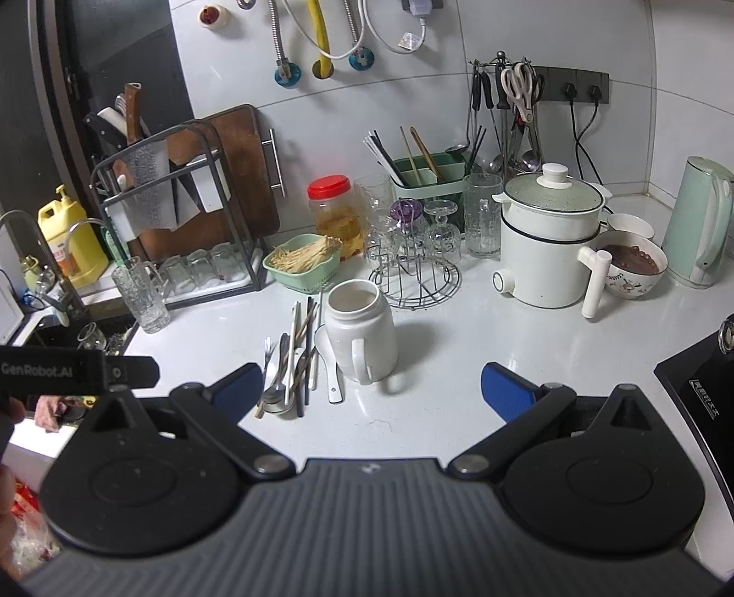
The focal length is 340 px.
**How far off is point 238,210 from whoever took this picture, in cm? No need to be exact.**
Around 67 cm.

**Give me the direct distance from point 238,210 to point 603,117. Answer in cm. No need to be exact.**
The distance is about 94 cm.

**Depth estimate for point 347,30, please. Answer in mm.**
The depth is 544 mm.

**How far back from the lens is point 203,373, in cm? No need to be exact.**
Its depth is about 51 cm.

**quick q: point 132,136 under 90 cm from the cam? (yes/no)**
Yes

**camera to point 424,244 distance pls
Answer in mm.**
The camera is 612 mm from point 424,244.

